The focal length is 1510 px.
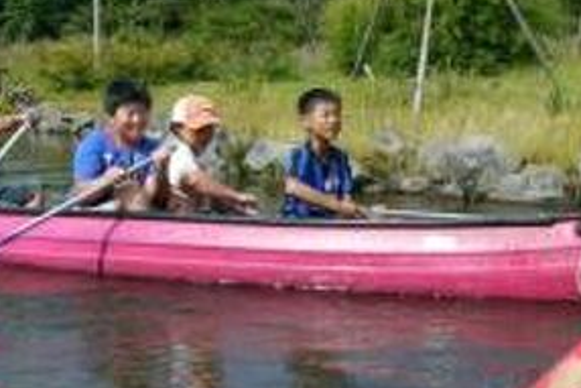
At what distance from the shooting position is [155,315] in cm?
904

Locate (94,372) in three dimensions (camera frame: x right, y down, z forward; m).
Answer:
(-0.97, 0.89, 7.55)

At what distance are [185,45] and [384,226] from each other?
28252mm

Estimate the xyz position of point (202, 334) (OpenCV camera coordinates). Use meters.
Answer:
(-0.49, 0.78, 8.48)

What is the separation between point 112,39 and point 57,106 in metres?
8.23

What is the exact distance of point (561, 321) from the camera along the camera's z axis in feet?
27.9

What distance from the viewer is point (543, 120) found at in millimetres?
16282

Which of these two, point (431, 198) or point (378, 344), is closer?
point (378, 344)

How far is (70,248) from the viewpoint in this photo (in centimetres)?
1026

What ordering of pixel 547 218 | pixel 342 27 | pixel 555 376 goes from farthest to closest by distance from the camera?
pixel 342 27
pixel 547 218
pixel 555 376

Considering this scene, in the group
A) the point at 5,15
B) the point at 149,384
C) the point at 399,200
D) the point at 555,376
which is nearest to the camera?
the point at 555,376

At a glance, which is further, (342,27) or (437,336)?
(342,27)

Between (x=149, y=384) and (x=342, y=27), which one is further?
(x=342, y=27)

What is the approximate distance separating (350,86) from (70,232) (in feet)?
38.1

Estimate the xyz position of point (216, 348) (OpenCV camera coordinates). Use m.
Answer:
(-0.40, 0.83, 8.10)

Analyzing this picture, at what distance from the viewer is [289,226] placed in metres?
9.44

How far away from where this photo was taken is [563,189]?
14.9 m

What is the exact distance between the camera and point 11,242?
10.4m

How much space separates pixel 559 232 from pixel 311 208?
181cm

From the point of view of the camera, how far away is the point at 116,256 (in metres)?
10.1

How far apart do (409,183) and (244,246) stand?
6.81m

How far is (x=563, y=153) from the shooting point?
15402 millimetres

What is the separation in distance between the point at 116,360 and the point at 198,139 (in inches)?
88.0
